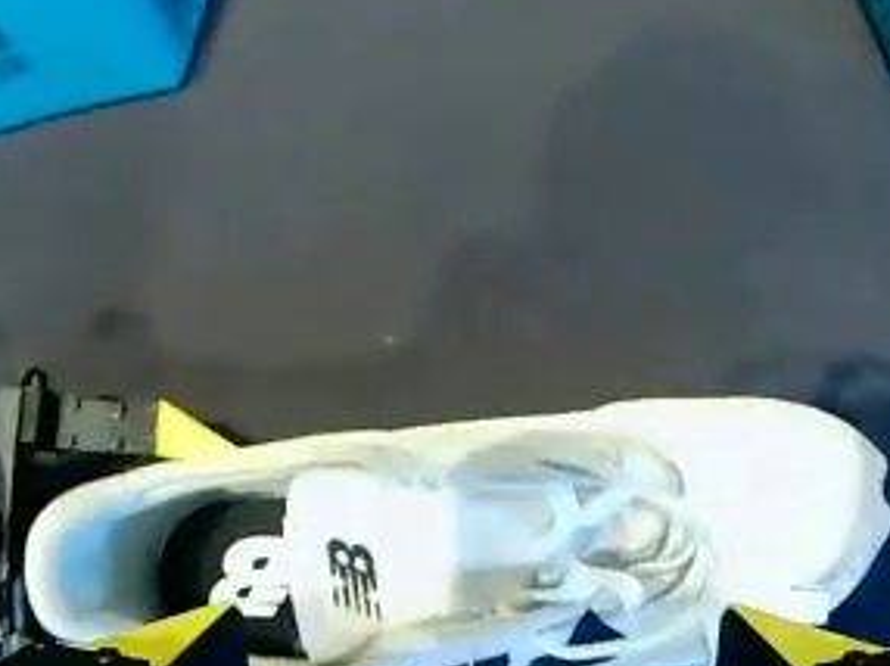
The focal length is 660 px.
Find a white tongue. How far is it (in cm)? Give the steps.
Location: (384, 552)
Edges: (287, 564), (536, 564)
Apparent size = 536 − 287 = 249 px
Actual size ≈ 6.5 cm
Distance from the camera = focal length × actual size / apparent size = 660 × 6.5 / 249 = 17.2 cm
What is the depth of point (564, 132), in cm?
29.6
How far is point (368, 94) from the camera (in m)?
0.30
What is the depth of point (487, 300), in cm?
27.9
